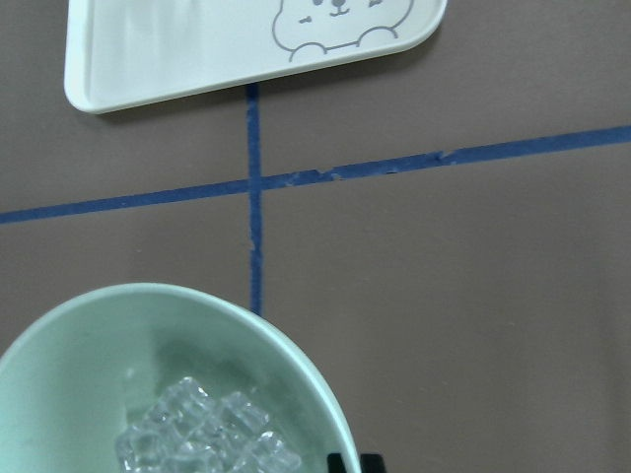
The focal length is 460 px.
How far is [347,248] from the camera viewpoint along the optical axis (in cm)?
30.8

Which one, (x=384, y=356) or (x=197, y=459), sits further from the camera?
(x=384, y=356)

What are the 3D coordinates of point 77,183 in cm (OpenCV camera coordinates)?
(-20.3, -4.3, 38.6)

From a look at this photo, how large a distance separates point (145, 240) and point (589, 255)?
307 millimetres

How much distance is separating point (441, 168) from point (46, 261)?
32.8cm

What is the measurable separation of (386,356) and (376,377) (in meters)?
0.015

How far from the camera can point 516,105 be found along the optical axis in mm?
287

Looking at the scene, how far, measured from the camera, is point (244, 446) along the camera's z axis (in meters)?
0.190

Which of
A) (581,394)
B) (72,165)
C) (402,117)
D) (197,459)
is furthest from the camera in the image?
(72,165)

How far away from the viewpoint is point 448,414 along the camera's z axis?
0.276 metres

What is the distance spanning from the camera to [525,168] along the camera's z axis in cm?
28.1

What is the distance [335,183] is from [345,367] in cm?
12.3

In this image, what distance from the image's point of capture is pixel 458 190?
0.291m

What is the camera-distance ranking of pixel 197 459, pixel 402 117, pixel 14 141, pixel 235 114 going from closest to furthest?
pixel 197 459 < pixel 402 117 < pixel 235 114 < pixel 14 141

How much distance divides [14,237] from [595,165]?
45.2 cm

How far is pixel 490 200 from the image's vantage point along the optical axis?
28.4 cm

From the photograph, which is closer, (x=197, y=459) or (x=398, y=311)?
(x=197, y=459)

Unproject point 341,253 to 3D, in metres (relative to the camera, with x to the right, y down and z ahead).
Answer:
(0.017, 0.013, 0.309)

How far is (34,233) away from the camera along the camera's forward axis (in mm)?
393

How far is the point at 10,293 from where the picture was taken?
1.287 feet

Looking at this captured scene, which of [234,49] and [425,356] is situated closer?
[425,356]

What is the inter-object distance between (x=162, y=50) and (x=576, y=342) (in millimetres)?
366

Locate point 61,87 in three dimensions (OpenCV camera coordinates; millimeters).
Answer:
(-228, -132, 406)
